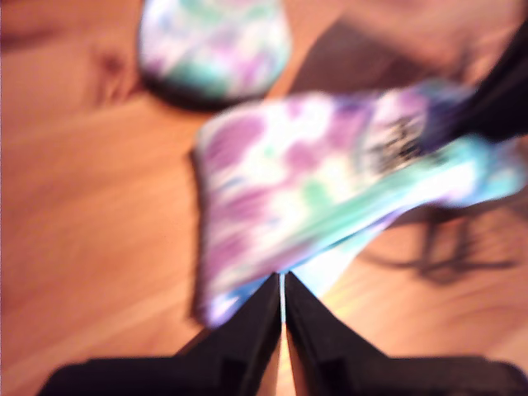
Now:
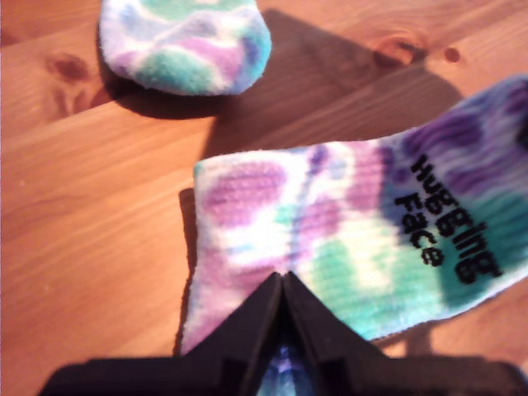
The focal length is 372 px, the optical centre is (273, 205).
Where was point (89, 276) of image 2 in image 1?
[108, 248]
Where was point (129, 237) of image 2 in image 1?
[145, 218]
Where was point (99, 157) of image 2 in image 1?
[127, 147]
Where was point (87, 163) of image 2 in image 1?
[116, 151]
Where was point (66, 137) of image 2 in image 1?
[100, 126]
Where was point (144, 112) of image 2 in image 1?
[170, 110]
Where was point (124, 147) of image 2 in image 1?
[150, 139]
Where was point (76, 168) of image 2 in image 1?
[106, 154]
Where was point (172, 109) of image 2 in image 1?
[194, 109]
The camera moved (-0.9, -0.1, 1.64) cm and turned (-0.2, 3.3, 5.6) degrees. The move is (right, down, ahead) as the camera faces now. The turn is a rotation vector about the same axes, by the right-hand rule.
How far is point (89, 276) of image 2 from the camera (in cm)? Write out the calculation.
Match in image 1: (108, 248)
Lens distortion: small
Corrected for the turn = (108, 248) rotated by (0.2, -3.3, -5.6) degrees = (87, 265)
Parallax in y = 265 - 276 = -11 px
Pixels from centre = 265 - 205 = 60 px
Depth = (focal length * move down - pixels from centre * move ahead) / parallax = (372 * (-0.1) - 60 * 1.64) / (-11) = (-37.2 - 98.4) / (-11) = -135.6 / (-11) = 12.3 cm
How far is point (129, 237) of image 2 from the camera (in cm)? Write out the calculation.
Match in image 1: (145, 218)
Lens distortion: small
Corrected for the turn = (145, 218) rotated by (0.2, -3.3, -5.6) degrees = (122, 231)
Parallax in x = 122 - 129 = -7 px, too small to triangulate
Depth ≈ 14.1 cm
